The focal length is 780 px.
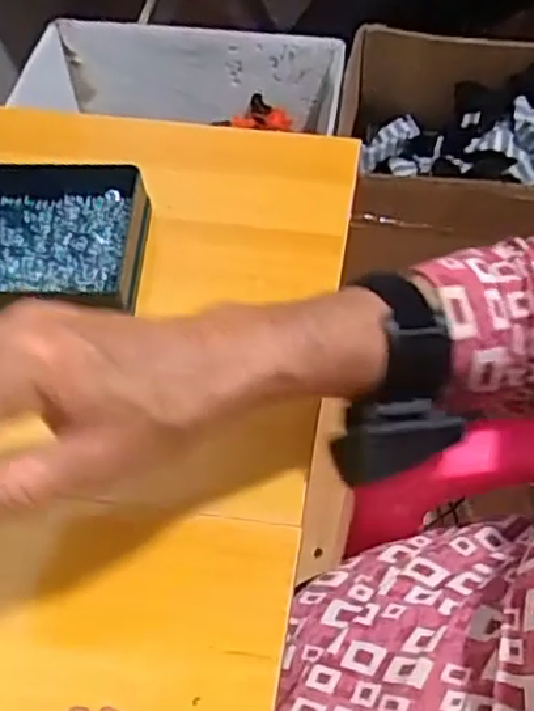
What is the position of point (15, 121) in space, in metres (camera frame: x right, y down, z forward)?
(-0.178, -0.165, 0.588)

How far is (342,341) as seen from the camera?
1.124 ft

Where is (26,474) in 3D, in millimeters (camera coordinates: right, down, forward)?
(-89, 45, 297)

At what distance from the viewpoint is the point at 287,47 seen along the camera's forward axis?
1052mm

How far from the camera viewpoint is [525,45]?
1008 millimetres

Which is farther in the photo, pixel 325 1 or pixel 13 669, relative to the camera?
pixel 325 1

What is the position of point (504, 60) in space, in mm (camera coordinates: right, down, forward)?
(303, -370, 1010)

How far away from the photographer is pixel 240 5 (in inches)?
55.13

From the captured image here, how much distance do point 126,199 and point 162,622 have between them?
0.276 metres

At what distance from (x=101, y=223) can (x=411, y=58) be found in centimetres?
66.1

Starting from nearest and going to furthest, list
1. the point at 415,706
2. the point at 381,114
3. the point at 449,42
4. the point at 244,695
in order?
the point at 415,706
the point at 244,695
the point at 449,42
the point at 381,114

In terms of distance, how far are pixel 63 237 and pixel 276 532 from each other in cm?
23.8

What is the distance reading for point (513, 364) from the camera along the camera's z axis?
378mm

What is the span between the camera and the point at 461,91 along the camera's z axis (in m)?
1.062

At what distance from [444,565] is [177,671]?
0.141 meters

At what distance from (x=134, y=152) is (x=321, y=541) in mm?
519

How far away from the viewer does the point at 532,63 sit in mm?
1005

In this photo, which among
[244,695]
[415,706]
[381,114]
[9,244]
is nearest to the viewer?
[415,706]

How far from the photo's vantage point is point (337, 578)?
0.434 meters

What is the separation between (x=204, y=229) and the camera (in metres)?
0.522

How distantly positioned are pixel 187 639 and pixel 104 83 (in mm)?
939

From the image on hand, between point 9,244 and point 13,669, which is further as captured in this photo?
point 9,244
